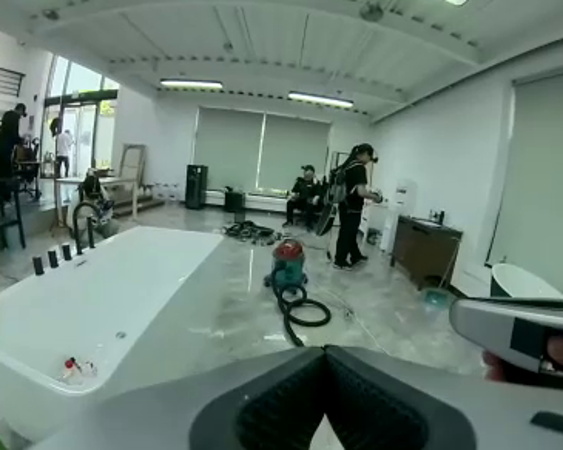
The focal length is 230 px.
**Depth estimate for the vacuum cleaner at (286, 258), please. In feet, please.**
About 7.2 feet

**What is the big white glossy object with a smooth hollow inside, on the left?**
A bathtub

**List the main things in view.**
Bathtub, vacuum cleaner, people, cabinet, window blinds, ceiling lights, gripper

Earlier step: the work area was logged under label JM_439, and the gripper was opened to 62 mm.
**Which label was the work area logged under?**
The work area was logged under label JM_439.

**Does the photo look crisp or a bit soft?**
A bit soft and grainy

